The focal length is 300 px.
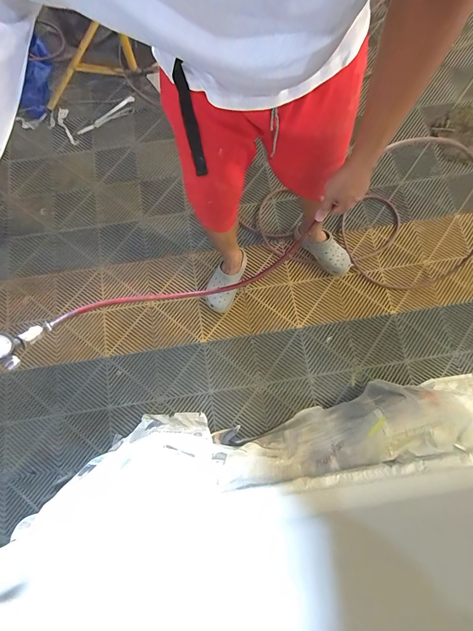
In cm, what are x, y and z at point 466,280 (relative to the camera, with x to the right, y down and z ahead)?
(96.4, -14.5, 127.7)

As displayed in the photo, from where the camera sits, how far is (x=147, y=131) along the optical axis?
4.747 feet

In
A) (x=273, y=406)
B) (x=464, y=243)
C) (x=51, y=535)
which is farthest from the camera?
(x=464, y=243)

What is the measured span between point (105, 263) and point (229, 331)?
61.6 centimetres

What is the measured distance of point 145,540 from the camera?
0.694m

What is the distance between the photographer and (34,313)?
1.271m

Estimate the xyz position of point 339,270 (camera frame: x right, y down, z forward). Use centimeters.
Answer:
(42.3, -18.5, 124.7)

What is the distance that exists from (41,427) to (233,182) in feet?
3.732

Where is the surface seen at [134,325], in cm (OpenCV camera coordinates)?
(-42.0, 4.0, 125.2)

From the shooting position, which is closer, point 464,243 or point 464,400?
point 464,400

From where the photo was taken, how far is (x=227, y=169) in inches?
27.91

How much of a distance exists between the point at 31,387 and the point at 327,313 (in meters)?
1.220

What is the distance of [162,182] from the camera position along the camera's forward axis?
1398 millimetres

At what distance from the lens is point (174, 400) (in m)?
1.198

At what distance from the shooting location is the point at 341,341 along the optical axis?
124.1cm

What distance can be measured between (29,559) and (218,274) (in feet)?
3.209

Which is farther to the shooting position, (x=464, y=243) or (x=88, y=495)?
(x=464, y=243)

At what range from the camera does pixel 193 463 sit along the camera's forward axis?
0.863 metres

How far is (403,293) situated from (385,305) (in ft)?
0.324

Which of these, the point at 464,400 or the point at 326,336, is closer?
the point at 464,400

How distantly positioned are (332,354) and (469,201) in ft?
3.063

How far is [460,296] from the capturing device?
1263mm

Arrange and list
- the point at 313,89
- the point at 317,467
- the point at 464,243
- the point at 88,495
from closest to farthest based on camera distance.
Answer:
the point at 313,89
the point at 88,495
the point at 317,467
the point at 464,243
